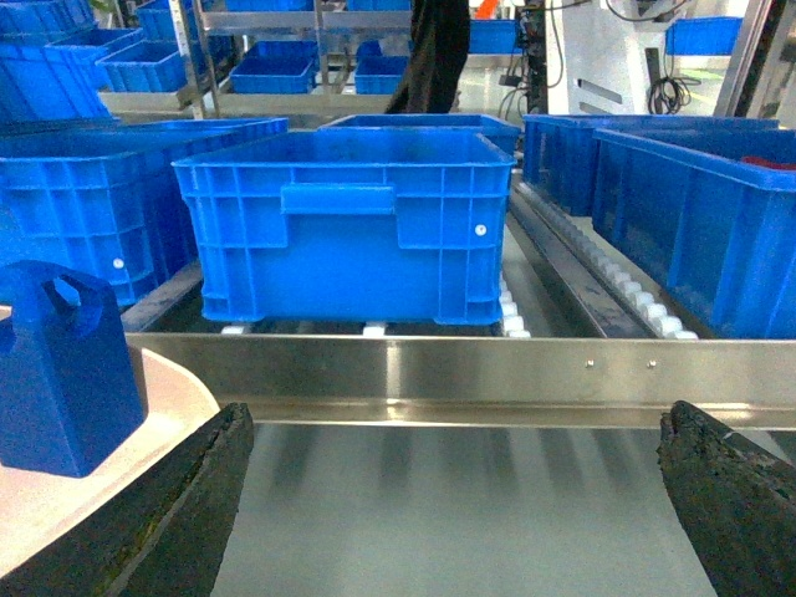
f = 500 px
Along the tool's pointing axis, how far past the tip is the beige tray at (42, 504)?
2.6 in
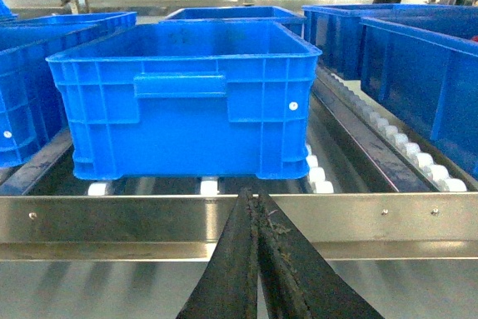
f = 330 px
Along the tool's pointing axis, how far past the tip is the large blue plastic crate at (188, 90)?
10.4 in
